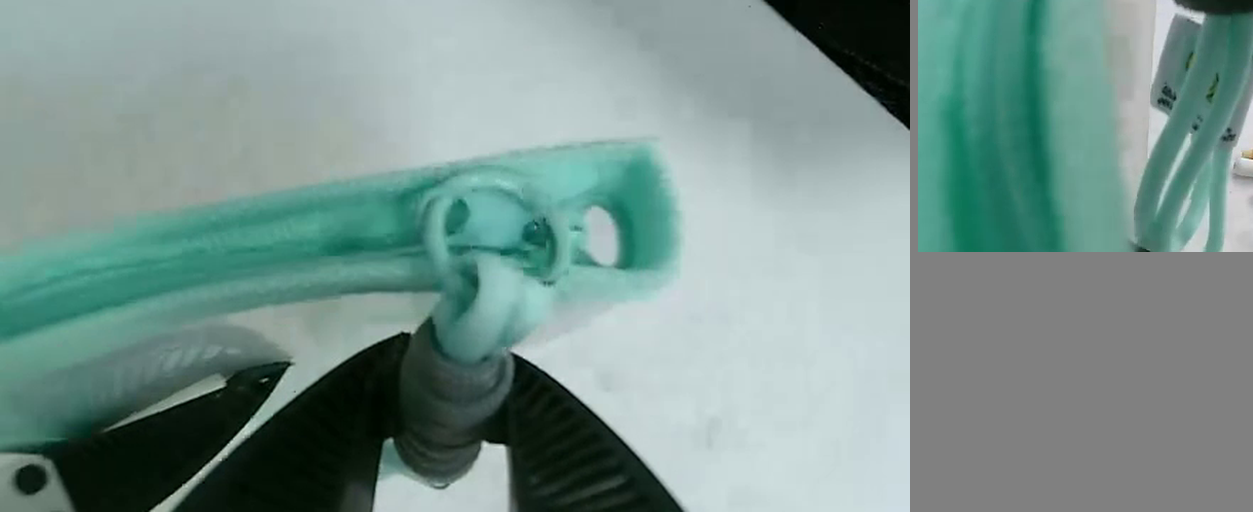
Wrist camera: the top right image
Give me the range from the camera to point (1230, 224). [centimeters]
Its depth is about 26.6 cm.
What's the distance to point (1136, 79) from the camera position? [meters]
The camera is 0.361 m from point (1136, 79).
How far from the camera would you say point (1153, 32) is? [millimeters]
Its depth is about 410 mm.
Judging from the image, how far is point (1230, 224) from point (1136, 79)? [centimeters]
14.1 cm or so.
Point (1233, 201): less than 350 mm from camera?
Yes
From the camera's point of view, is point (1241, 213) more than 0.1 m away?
Yes
